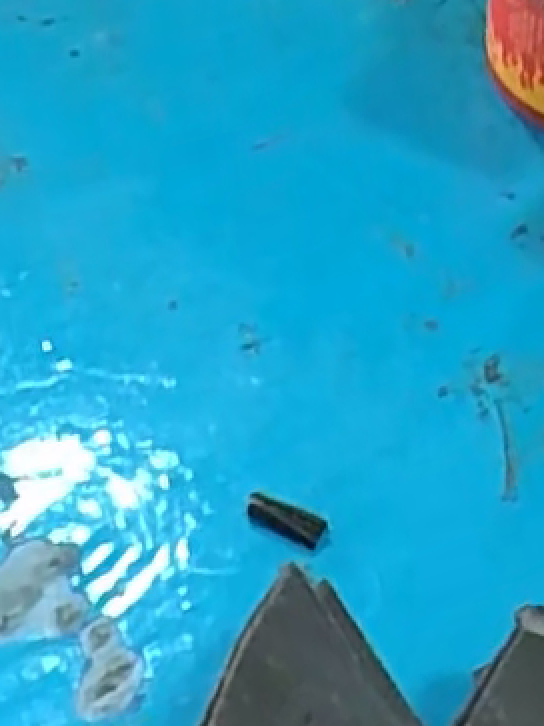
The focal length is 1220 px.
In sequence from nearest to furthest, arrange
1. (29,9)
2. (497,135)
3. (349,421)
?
(349,421)
(497,135)
(29,9)

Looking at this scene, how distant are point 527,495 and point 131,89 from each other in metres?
0.24

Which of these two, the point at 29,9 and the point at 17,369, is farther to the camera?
the point at 29,9

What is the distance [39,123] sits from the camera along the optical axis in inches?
19.86

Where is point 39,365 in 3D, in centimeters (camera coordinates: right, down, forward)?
(-8.0, 0.1, 42.7)

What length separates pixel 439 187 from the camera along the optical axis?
0.47m

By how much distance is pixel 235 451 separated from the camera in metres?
0.41

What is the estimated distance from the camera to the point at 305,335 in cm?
43.2

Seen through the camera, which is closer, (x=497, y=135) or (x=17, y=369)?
(x=17, y=369)

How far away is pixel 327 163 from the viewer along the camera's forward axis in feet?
1.58

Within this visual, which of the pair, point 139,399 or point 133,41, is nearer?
point 139,399

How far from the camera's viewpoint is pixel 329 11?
0.54 meters

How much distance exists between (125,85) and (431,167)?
133 millimetres

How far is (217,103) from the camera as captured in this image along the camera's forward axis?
19.90 inches

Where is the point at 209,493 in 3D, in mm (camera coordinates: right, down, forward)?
(-20, 42, 395)

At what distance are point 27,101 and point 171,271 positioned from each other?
0.11 metres

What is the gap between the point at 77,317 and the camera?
0.44 m

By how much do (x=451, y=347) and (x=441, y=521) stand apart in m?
0.07

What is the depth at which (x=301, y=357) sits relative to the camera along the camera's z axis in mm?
426

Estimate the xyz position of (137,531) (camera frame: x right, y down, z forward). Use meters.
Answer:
(-0.043, 0.054, 0.388)

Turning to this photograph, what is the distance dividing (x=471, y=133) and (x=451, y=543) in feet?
0.61

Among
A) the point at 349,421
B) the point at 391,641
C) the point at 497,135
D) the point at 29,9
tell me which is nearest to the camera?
the point at 391,641

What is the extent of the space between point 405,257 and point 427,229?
0.058 feet
